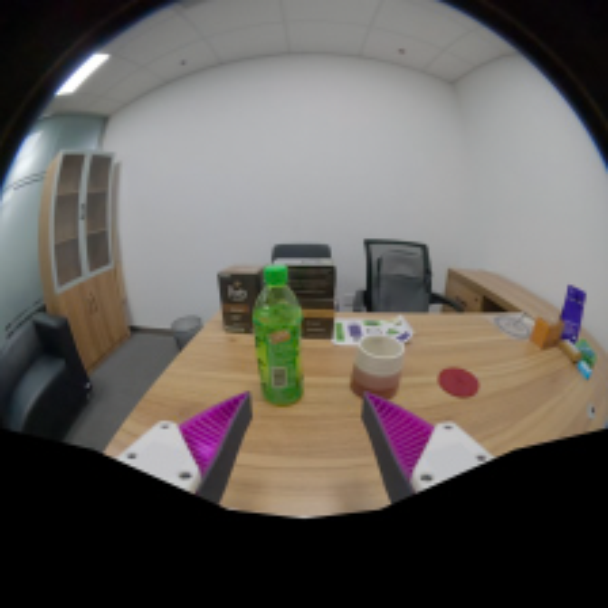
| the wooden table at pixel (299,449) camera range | 273 millimetres |
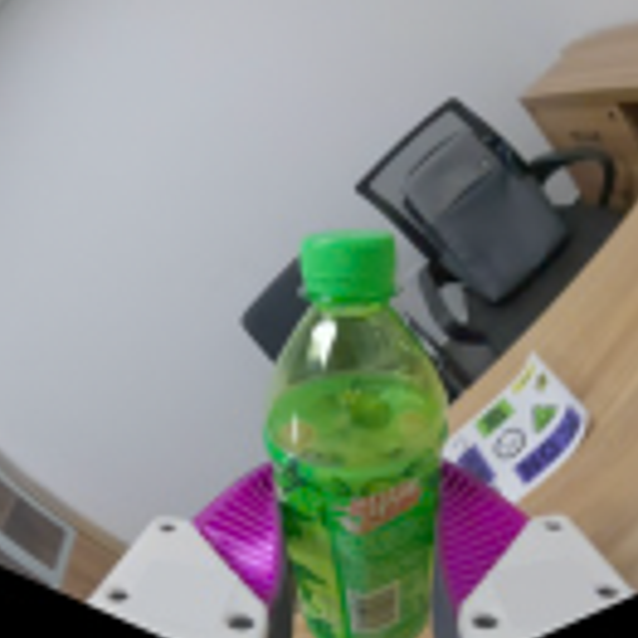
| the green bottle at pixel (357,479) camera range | 95 millimetres |
